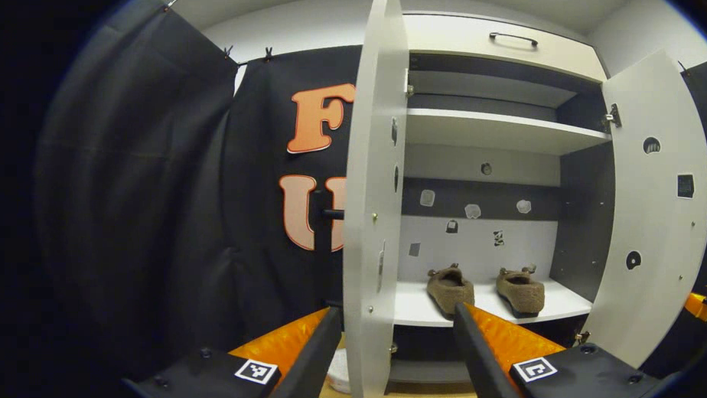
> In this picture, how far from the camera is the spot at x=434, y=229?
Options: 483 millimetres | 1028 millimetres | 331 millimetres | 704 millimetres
704 millimetres
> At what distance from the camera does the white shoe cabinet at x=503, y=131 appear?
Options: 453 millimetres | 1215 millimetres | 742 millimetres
453 millimetres
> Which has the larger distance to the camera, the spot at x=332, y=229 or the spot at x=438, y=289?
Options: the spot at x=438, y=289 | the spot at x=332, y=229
the spot at x=332, y=229
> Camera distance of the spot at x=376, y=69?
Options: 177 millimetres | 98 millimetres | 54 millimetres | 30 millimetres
177 millimetres
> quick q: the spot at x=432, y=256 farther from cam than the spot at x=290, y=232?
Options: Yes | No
No
